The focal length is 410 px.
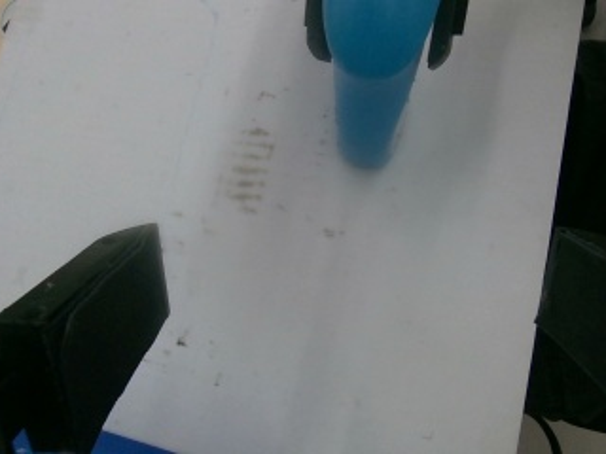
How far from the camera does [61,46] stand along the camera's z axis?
1.253 ft

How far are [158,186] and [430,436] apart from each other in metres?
0.288

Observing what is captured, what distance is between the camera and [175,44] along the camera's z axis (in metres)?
0.368

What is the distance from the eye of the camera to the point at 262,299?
321mm

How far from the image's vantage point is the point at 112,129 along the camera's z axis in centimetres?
36.2

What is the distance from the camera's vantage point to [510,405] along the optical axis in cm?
28.8

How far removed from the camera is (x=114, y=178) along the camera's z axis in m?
0.354

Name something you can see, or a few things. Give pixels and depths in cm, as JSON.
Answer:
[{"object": "bottle", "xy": [374, 86], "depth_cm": 19.6}]

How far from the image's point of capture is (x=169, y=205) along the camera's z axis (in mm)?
344

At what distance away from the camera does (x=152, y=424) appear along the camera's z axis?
31.6 cm

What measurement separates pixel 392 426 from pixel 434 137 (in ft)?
0.730

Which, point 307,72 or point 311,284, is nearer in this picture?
point 311,284

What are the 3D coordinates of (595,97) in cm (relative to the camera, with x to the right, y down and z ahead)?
(29.4, -13.0, 40.4)

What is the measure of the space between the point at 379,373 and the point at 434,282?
0.259 feet

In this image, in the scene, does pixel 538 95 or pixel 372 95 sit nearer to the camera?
pixel 372 95

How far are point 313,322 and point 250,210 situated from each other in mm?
102

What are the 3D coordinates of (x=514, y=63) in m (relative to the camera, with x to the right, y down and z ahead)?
(0.171, -0.133, 0.328)

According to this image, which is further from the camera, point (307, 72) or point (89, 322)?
point (307, 72)
